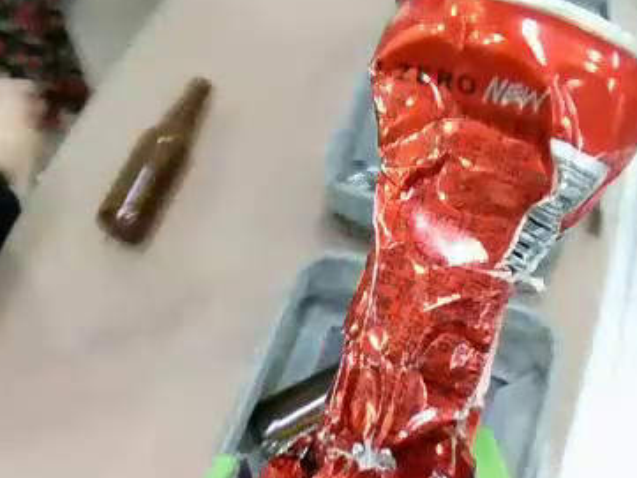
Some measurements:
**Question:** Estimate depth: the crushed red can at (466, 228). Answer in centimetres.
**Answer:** Somewhere near 12.1 centimetres.

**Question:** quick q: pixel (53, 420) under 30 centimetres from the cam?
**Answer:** Nope

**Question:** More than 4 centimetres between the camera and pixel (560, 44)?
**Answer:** Yep

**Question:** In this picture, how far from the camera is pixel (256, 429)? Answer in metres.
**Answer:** About 0.486 metres from the camera.

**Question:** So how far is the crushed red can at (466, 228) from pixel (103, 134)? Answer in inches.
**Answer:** Just about 25.5 inches.

